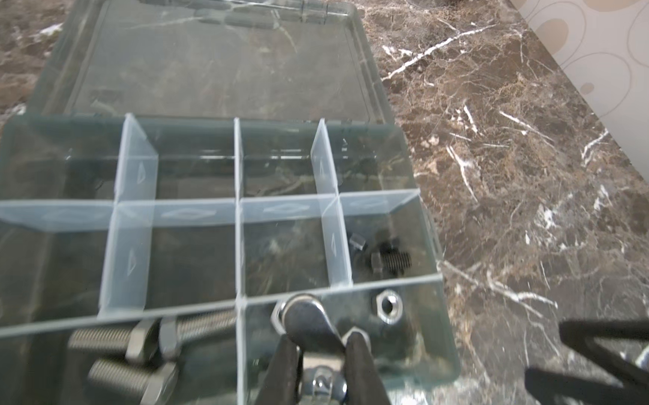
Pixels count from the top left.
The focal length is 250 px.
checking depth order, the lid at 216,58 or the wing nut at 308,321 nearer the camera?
The wing nut
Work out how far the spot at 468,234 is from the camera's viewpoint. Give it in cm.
27.5 centimeters
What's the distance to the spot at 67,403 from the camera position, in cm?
16.1 centimeters
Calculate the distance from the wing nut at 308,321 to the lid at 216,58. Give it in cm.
29.0 centimeters
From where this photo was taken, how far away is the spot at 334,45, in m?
0.323 meters
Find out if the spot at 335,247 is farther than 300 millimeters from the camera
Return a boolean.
False
